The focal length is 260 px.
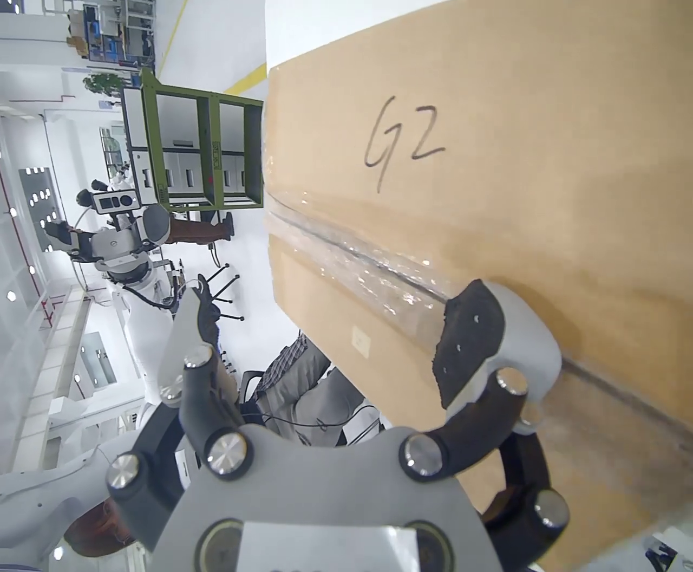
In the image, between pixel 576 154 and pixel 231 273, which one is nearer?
pixel 576 154

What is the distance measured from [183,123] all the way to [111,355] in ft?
18.308

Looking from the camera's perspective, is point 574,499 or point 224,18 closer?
point 574,499

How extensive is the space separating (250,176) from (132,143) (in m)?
0.696

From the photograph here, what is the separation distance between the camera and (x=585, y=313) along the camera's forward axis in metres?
0.082

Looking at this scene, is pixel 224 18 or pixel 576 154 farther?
pixel 224 18

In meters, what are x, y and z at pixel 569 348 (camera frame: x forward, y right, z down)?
(0.086, 0.084, 0.026)

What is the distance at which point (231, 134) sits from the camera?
5.422ft

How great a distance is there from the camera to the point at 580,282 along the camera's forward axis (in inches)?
3.24

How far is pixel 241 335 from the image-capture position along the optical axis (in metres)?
3.349

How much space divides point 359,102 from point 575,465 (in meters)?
0.197

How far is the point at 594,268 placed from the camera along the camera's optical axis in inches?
3.08

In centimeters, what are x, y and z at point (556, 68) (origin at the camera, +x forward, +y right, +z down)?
(7.3, 7.0, -6.6)

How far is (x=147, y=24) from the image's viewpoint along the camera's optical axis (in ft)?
12.183

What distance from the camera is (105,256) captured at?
36.7cm

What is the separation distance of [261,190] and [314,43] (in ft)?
4.822

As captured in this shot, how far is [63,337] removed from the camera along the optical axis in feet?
14.852

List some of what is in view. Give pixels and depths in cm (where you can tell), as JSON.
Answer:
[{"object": "clear tape", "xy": [358, 259]}, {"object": "box", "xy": [488, 190], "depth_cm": 9.9}]
